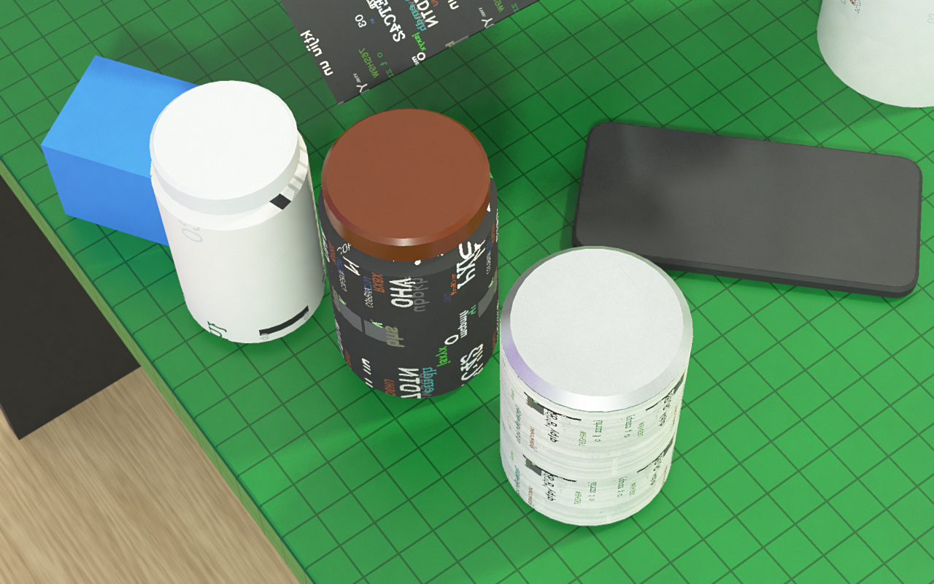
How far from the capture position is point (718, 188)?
0.848 metres

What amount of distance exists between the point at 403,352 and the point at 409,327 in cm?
2.1

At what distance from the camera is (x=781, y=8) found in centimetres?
91.6

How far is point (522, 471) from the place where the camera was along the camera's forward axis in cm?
74.8

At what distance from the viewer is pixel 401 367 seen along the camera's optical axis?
0.772 m

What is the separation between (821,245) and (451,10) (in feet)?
0.657

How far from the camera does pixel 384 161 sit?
71.6cm

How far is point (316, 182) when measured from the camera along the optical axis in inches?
34.03

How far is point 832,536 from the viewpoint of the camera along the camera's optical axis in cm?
76.3

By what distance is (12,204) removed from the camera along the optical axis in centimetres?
148.8

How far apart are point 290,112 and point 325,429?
144mm

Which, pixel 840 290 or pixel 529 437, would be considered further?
pixel 840 290

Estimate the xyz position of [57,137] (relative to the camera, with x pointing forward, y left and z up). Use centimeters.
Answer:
(81.3, 18.4, 6.9)

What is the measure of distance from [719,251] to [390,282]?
0.186m

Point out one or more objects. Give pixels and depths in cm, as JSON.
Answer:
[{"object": "phone", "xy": [752, 209], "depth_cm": 84.2}, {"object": "jar", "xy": [411, 251], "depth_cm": 70.1}]

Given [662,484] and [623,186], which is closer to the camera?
[662,484]

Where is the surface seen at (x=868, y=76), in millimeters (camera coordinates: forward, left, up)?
(874, -193, 104)

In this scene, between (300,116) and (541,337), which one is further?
(300,116)
